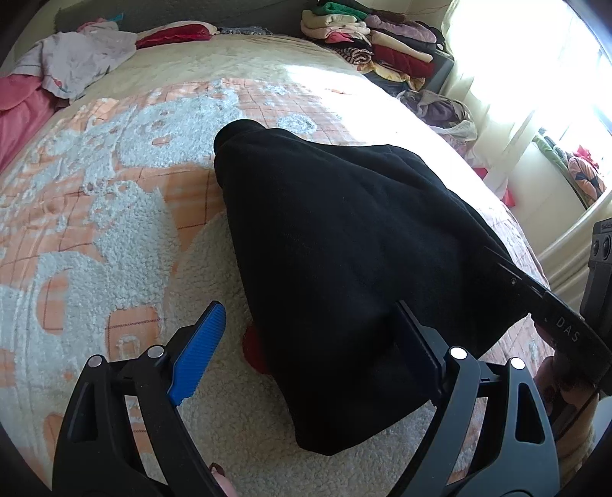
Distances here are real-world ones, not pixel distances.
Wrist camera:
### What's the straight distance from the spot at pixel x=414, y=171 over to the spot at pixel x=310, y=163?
From the spot at pixel x=414, y=171 to the spot at pixel x=310, y=163 it is 9.7 centimeters.

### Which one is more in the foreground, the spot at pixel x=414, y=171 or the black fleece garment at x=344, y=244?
Of the two, the spot at pixel x=414, y=171 and the black fleece garment at x=344, y=244, the one nearest the camera is the black fleece garment at x=344, y=244.

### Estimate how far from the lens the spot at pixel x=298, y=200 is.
From where the picture was taken, the spot at pixel x=298, y=200 is about 13.6 centimeters away.

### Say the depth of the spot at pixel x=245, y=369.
The camera sees the spot at pixel x=245, y=369 at a depth of 13.0 centimeters.

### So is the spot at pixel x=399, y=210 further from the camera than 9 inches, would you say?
No.

